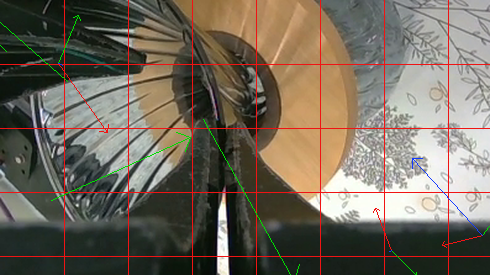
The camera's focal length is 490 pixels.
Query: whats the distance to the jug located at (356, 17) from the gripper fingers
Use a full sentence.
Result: The gap from the gripper tips to the jug located at (356, 17) is around 163mm.
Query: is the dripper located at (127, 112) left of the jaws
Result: Yes
